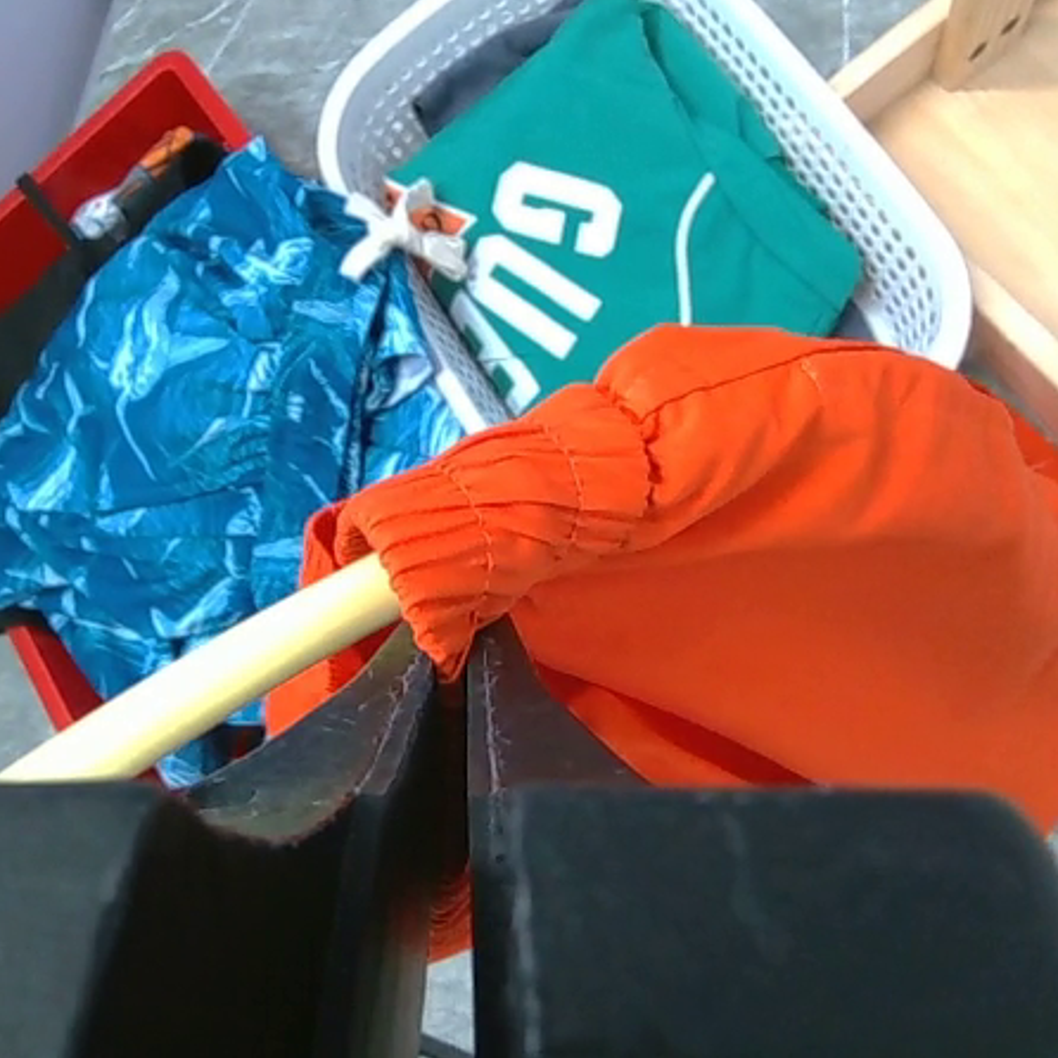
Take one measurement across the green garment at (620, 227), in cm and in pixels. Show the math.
Physical size ≈ 20.0 cm
Opposite edges: (465, 339), (764, 125)
Apparent size = √((764 - 465)² + (339 - 125)²) = 368 px
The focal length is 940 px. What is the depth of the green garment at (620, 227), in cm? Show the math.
Distance from the camera = focal length · physical size / apparent size = 940 · 20.0 / 368 = 51.1 cm
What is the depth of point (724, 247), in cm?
48.8
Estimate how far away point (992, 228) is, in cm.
50.6
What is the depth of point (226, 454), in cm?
49.5
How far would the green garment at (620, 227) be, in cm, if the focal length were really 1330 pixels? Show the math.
Distance from the camera = focal length · physical size / apparent size = 1330 · 20.0 / 368 = 72.3 cm
